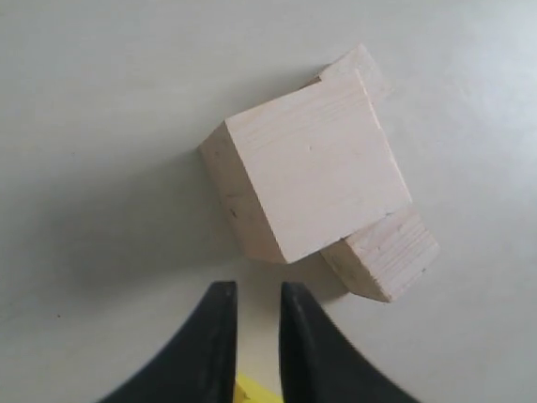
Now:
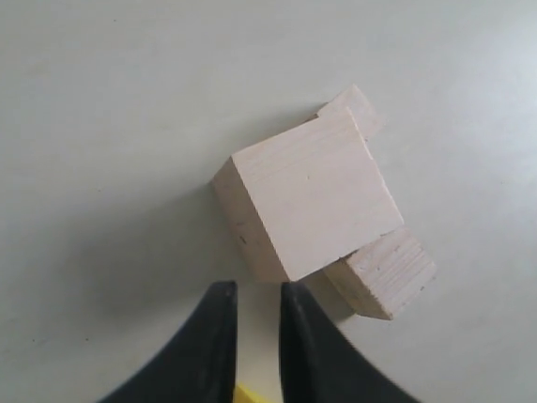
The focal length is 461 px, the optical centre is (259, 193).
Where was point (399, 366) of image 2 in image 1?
[392, 347]
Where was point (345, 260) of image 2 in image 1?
[344, 240]
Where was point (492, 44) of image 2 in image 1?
[508, 7]
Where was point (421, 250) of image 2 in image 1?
[425, 229]
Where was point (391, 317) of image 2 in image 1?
[389, 300]
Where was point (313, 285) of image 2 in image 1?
[306, 262]
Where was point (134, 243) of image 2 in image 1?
[114, 213]
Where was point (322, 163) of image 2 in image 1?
[326, 133]
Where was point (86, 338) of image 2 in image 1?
[60, 315]
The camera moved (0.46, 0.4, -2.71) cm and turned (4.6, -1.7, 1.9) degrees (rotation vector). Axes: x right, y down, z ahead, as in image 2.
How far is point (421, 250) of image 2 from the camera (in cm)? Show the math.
In image 1: (425, 229)
Lens distortion: small
With the camera's turn undone = (425, 229) rotated by (-4.6, 1.7, -1.9) degrees = (444, 261)
Shift in x = 444 − 421 = 23 px
Pixels from centre = 444 − 259 = 185 px
Depth = (focal length × move right − pixels from centre × move ahead) ÷ shift = (461 × 0.46 − 185 × (-2.71)) ÷ 23 = (212.06 − (-501.35)) ÷ 23 = 713.41 ÷ 23 = 31.0 cm
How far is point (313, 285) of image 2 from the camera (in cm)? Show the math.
In image 1: (306, 262)
Lens distortion: small
With the camera's turn undone = (306, 262) rotated by (-4.6, 1.7, -1.9) degrees = (324, 299)
Shift in y = 299 − 285 = 14 px
Pixels from centre = 299 − 193 = 106 px
Depth = (focal length × move down − pixels from centre × move ahead) ÷ shift = (461 × 0.4 − 106 × (-2.71)) ÷ 14 = (184.4 − (-287.26)) ÷ 14 = 471.66 ÷ 14 = 33.7 cm
